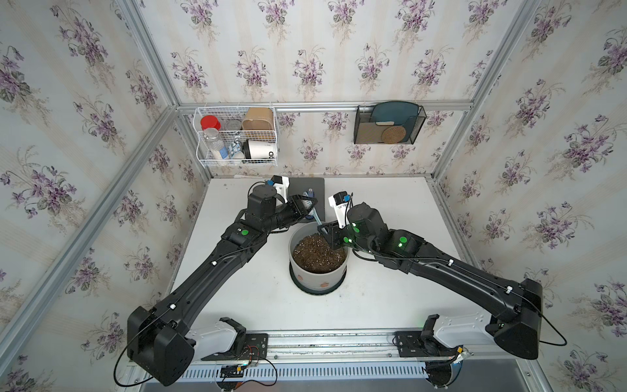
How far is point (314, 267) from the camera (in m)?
0.812
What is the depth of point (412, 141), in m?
1.031
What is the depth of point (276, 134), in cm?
94.2
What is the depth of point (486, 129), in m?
0.945
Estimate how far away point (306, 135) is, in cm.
109.9
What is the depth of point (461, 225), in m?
1.091
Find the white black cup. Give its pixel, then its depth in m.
(253, 149), 0.950 m
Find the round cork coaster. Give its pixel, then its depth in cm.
(391, 134), 98.7 cm
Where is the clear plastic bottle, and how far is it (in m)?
(214, 144), 0.925 m
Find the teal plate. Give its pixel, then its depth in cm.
(405, 117), 95.3 cm
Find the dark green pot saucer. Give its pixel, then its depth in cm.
(316, 291), 83.4 cm
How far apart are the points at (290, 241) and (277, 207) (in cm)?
20.6
